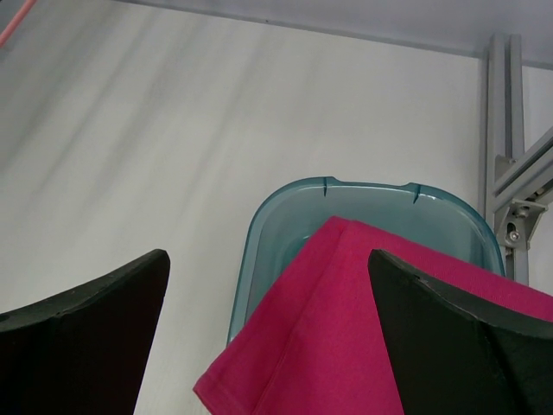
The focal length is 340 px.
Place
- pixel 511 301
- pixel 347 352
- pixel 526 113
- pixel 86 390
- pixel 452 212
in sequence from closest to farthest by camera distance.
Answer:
1. pixel 86 390
2. pixel 511 301
3. pixel 347 352
4. pixel 452 212
5. pixel 526 113

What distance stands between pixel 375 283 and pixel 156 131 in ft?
1.545

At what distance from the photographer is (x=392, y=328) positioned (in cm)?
12.0

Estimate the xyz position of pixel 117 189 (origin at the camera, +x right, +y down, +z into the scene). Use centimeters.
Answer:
(-22.9, -3.0, 48.3)

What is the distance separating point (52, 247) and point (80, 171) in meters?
0.120

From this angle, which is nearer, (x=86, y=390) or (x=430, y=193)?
(x=86, y=390)

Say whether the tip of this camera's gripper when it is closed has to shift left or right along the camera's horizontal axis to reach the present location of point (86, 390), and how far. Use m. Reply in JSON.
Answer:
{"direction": "left", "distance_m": 0.044}

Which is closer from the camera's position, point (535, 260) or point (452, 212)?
point (452, 212)

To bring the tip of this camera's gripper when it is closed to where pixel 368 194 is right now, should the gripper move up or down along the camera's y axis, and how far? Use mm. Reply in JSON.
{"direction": "up", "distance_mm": 37}

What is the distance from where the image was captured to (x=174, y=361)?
15.01 inches

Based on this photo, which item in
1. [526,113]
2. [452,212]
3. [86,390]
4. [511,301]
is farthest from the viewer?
[526,113]

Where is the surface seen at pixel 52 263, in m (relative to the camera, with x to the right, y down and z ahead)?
(-0.295, 0.069, 0.441)

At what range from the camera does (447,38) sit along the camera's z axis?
1.850ft

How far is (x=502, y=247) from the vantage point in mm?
375

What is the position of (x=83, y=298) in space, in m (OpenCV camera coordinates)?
(-0.051, 0.023, 0.089)

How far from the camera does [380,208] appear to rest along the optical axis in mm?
379

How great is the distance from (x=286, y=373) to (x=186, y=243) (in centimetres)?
21.2

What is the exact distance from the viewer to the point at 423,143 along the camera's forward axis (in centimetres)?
48.5

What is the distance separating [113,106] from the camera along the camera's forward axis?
0.553 metres

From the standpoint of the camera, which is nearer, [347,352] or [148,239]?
[347,352]

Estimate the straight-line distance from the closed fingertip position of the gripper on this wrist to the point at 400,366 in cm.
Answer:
6.6

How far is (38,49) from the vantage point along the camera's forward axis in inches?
24.65

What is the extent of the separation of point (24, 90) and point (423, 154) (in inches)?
26.31

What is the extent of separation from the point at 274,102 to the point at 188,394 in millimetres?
418

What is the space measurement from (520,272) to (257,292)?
11.17 inches

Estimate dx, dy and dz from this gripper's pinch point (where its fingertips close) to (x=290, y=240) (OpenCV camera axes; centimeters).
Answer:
(2.1, 1.7, 26.6)

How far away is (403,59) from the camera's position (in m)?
0.556
